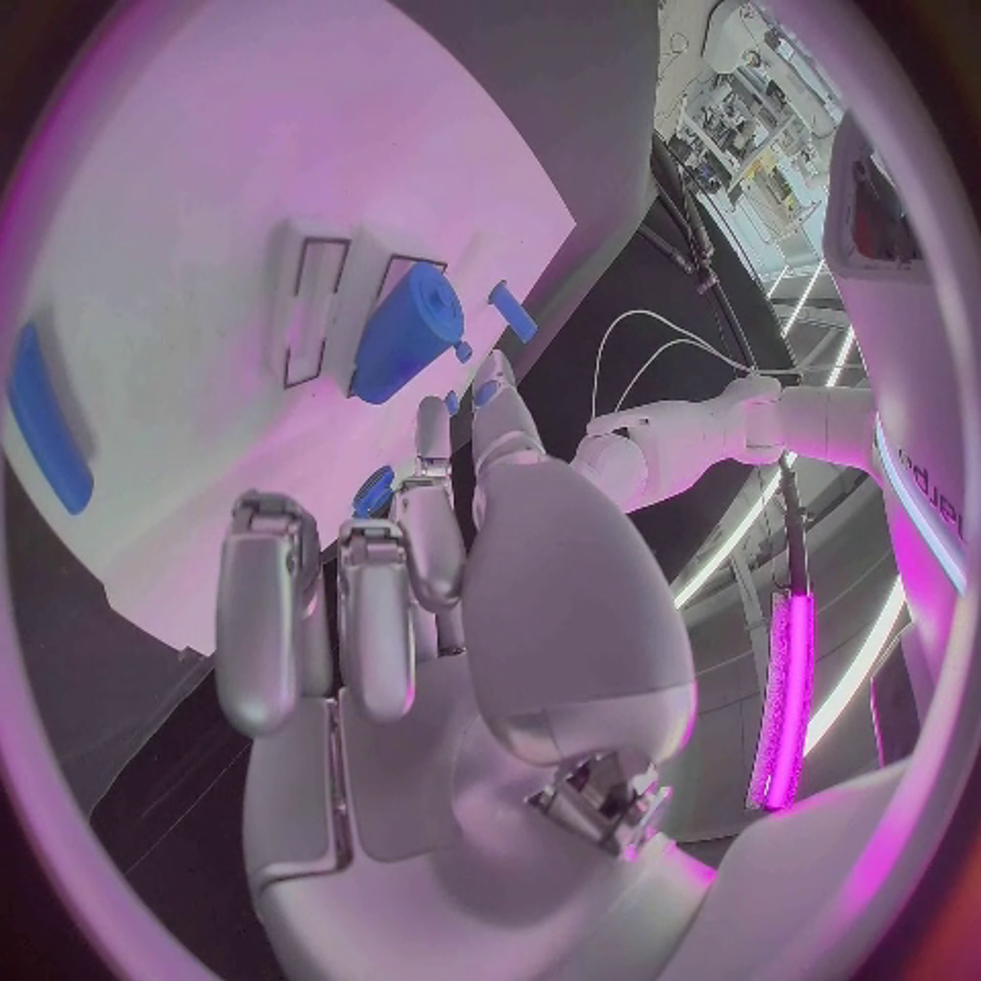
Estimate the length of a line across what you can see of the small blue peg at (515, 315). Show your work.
Physical size ≈ 4.6 cm
Edge pixels: (494, 289), (533, 337)
Size in pixels = √((533 − 494)² + (337 − 289)²) = 62 px
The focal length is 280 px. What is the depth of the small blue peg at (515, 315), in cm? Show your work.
Depth = focal length × physical size ÷ size in pixels = 280 × 4.6 ÷ 62 = 20.8 cm
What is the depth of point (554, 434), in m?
0.770
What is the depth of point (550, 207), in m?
0.179
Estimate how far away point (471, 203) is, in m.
0.120
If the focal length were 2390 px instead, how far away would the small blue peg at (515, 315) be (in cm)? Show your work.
Depth = focal length × physical size ÷ size in pixels = 2390 × 4.6 ÷ 62 = 177.3 cm
